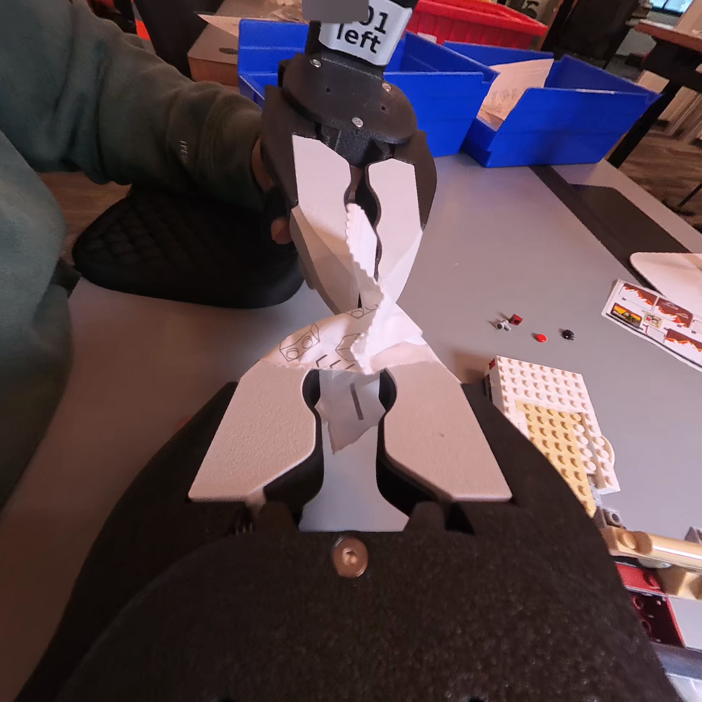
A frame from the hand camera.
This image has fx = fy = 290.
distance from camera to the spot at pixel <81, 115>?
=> 24.5cm.
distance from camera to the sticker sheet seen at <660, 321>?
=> 29.9cm.
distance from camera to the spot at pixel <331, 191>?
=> 13.2cm.
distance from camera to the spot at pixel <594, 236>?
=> 38.7cm.
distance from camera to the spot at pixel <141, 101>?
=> 24.8cm.
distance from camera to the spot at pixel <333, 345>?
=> 10.4cm.
